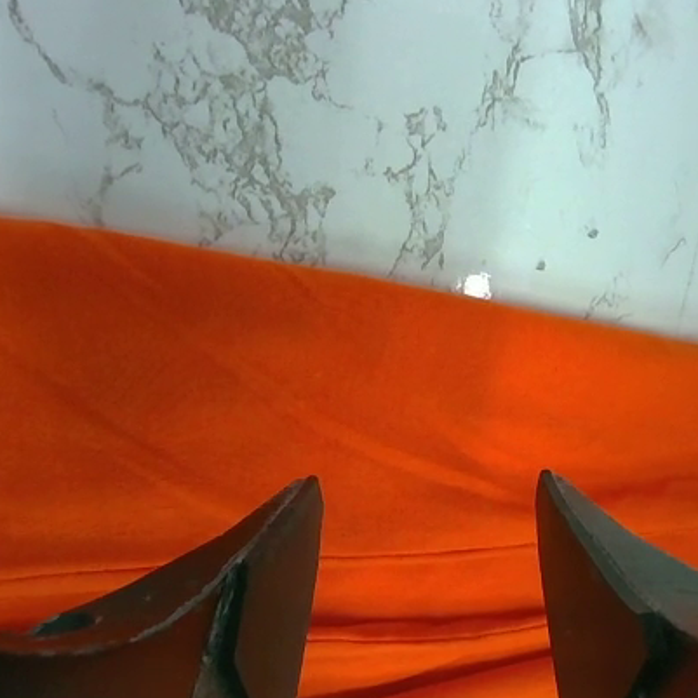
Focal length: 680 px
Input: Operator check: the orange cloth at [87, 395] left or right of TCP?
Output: left
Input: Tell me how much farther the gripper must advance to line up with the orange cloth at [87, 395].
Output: 1.9 centimeters
